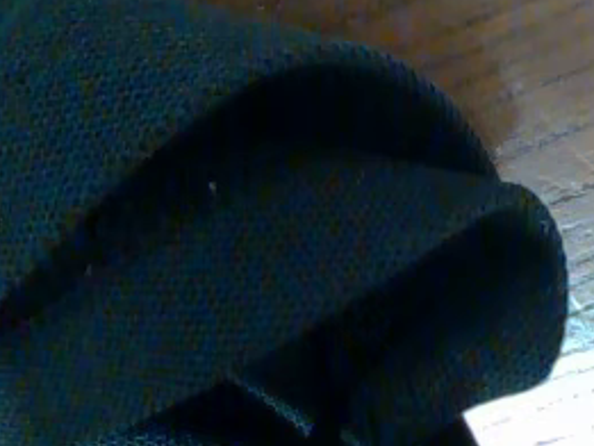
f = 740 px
Operator: From the camera, how far is the spot at pixel (x=474, y=28)?
(1) 3.7 cm
(2) 8.0 cm
Robot: (2)
Operator: Checking: how far is the spot at pixel (x=454, y=362) from my camera right now?
(1) 6.0 cm
(2) 4.3 cm
(3) 8.4 cm
(4) 3.1 cm
Robot: (3)
Operator: Is the spot at pixel (x=344, y=344) more than 21 cm from where the picture was taken?
(1) Yes
(2) No
Robot: (2)
Operator: What's the camera depth reading for the spot at pixel (x=431, y=413)?
(1) 4.3 cm
(2) 8.0 cm
Robot: (2)
Operator: What's the camera's distance to the spot at pixel (x=583, y=51)?
(1) 3.8 cm
(2) 8.0 cm
Robot: (2)
